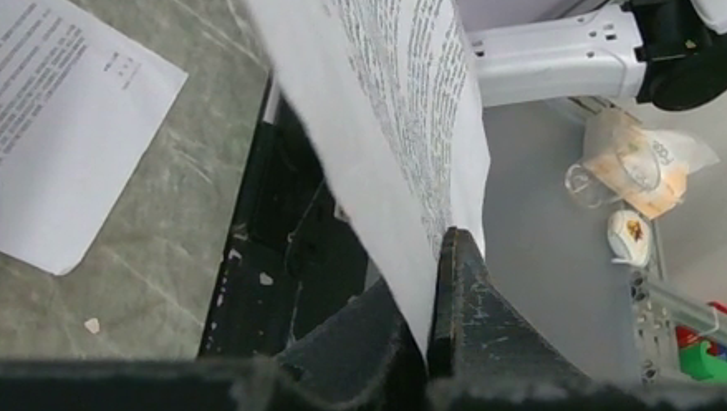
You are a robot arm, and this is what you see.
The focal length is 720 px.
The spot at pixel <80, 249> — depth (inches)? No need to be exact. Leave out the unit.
21

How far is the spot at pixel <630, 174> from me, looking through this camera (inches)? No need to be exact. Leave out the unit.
35

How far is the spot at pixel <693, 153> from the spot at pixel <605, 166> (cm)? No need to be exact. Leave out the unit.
14

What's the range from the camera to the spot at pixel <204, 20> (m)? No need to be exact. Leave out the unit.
0.67

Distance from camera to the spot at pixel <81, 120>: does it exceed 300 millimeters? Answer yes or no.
Yes.

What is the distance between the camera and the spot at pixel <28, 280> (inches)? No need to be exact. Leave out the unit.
20

